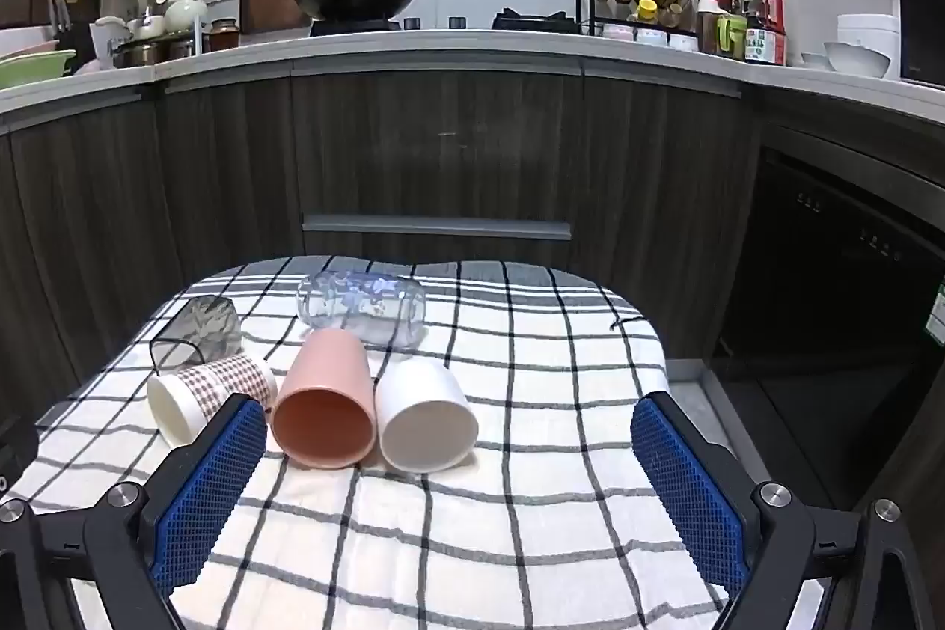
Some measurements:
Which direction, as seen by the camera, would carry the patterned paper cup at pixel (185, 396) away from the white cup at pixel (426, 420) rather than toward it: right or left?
left
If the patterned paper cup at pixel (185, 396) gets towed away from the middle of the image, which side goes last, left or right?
right
